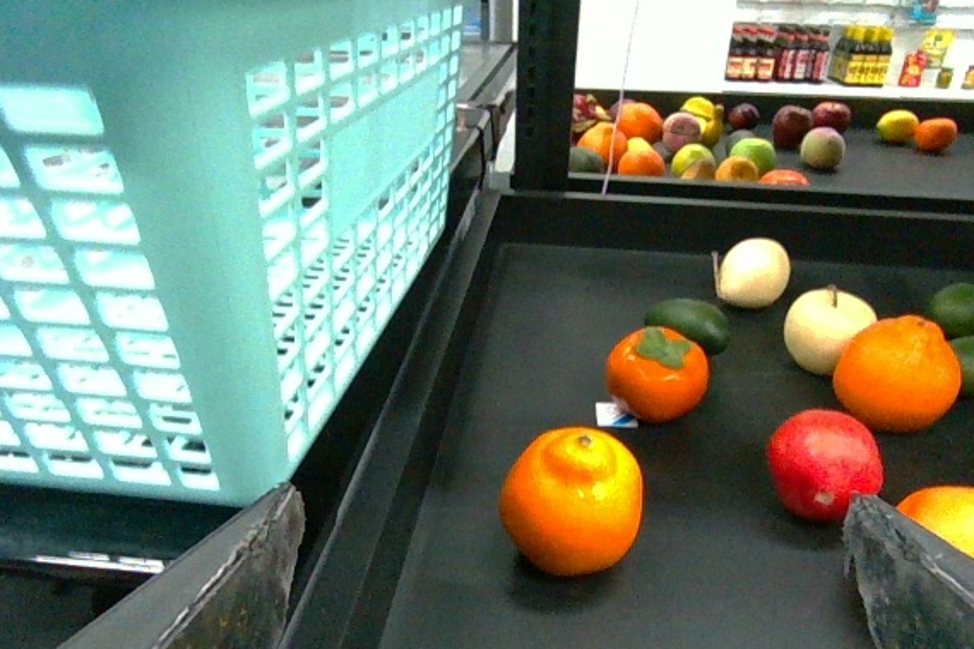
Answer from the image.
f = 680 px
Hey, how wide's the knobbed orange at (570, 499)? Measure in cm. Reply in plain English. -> A gripper closing on the knobbed orange at (570, 499) needs an opening of about 9.8 cm.
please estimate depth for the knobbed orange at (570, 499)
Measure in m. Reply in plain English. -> In camera coordinates, the knobbed orange at (570, 499) has a depth of 0.423 m.
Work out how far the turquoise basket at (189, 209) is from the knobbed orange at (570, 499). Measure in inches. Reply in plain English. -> The distance separating the turquoise basket at (189, 209) and the knobbed orange at (570, 499) is roughly 11.4 in.
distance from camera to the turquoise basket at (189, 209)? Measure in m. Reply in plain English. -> From the lens, the turquoise basket at (189, 209) is about 0.197 m away.
